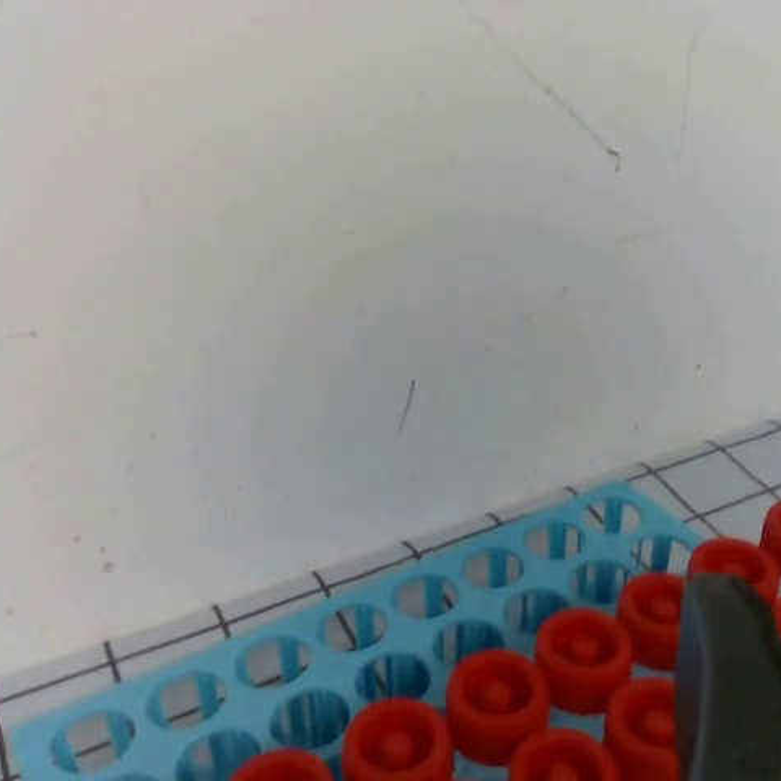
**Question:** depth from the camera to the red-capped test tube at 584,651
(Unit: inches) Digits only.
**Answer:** 11.7

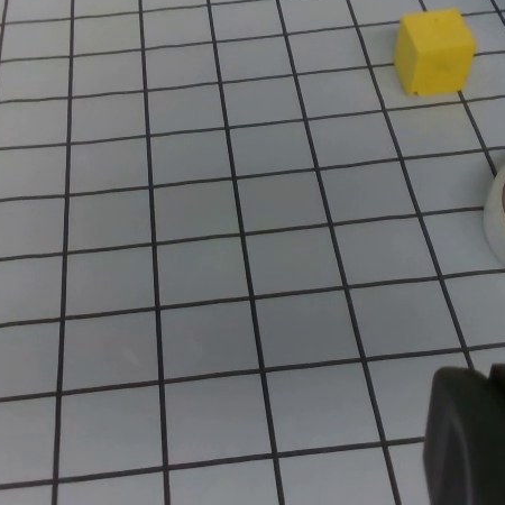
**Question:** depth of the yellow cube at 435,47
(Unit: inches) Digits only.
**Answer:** 17.0

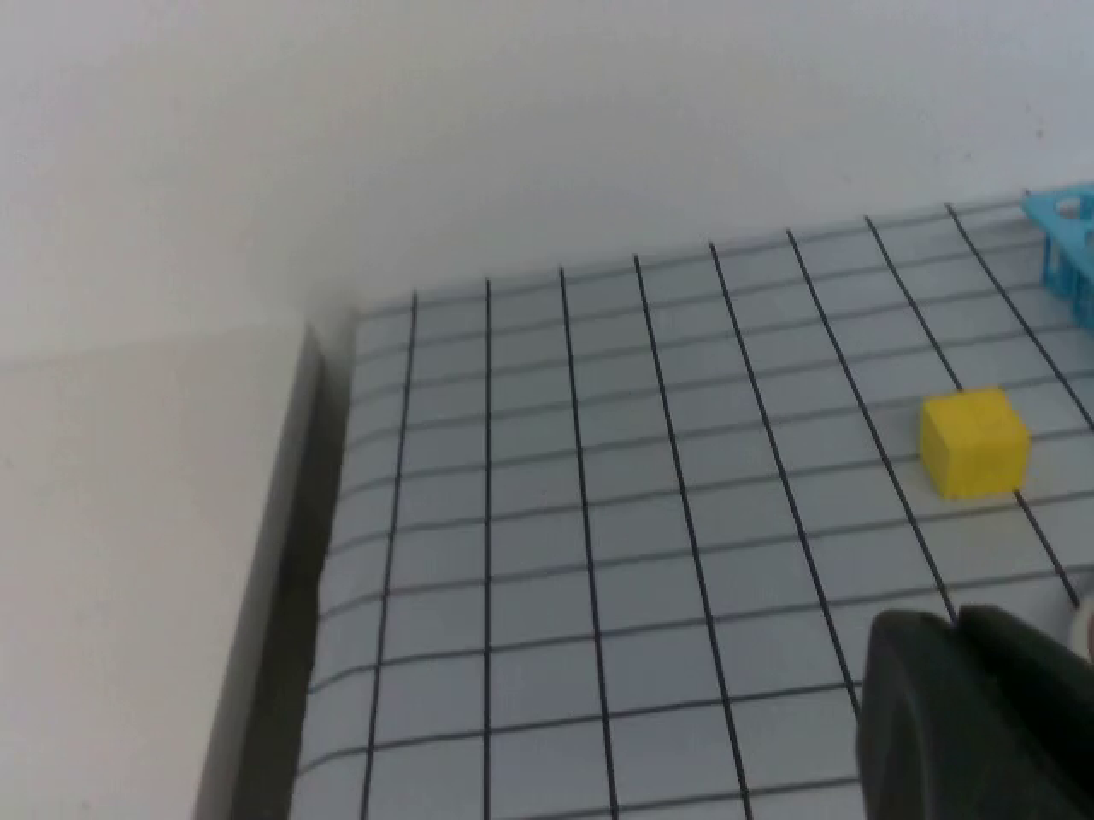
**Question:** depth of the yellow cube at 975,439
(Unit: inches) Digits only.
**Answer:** 19.3

